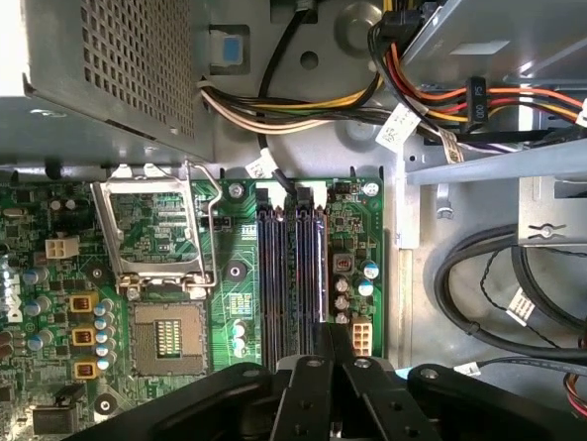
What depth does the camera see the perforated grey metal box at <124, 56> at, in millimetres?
About 105 millimetres.
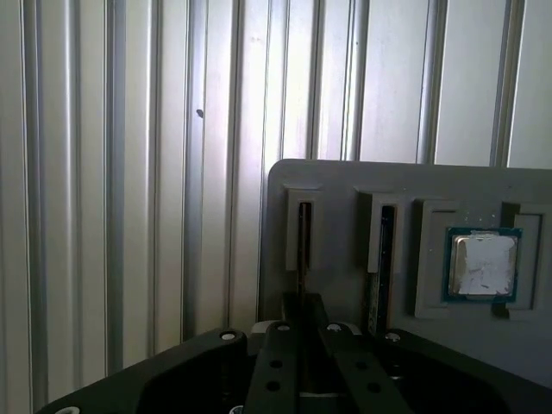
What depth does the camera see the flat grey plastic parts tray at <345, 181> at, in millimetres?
About 166 millimetres.
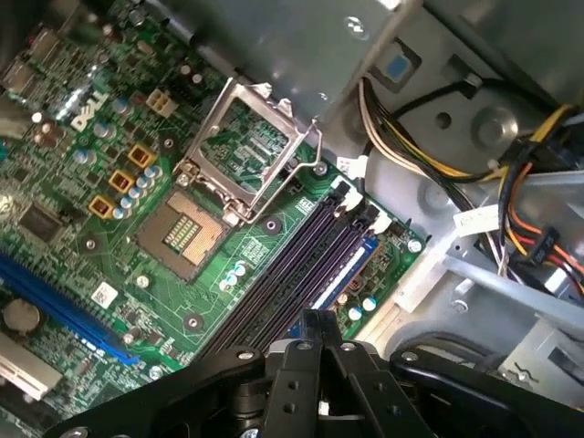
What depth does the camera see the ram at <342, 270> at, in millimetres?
About 199 millimetres.
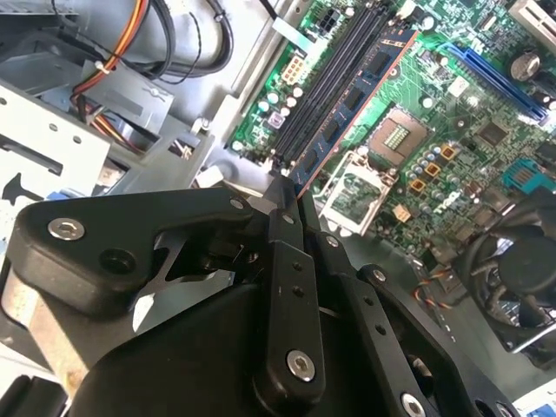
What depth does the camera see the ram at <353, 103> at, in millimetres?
About 146 millimetres.
